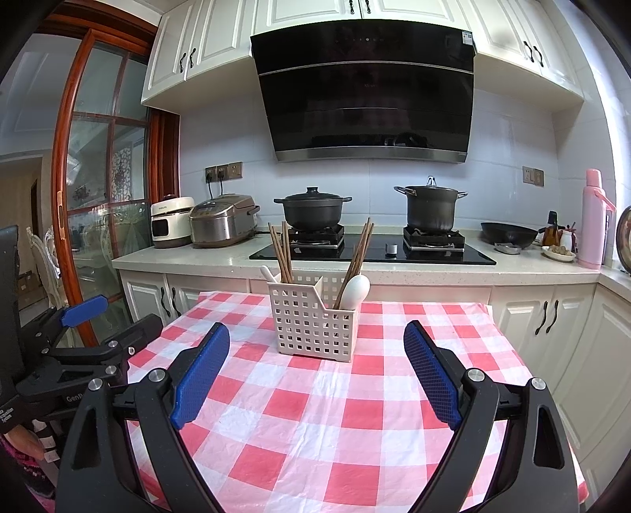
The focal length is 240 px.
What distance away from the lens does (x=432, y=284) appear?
23.37 inches

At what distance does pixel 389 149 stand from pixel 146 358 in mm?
1136

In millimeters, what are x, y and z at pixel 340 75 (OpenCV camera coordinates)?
(92, -735, 756)

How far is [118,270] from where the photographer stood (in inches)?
42.08

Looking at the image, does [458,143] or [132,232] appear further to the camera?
[132,232]

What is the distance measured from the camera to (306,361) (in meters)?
0.417

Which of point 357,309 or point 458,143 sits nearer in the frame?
point 357,309

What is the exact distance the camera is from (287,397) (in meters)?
0.327

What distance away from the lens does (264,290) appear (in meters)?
0.723

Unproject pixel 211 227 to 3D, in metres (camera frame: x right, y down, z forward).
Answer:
(-0.437, -0.137, 0.935)

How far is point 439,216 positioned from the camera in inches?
30.06

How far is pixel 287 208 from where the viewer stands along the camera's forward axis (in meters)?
0.889

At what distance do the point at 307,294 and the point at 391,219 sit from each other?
891 millimetres

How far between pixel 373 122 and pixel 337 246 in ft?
1.830

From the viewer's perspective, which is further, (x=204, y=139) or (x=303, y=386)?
(x=204, y=139)

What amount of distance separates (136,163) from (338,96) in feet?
4.117

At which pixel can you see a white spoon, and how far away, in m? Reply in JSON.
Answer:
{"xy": [354, 292], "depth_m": 0.366}

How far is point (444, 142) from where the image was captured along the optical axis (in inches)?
34.58
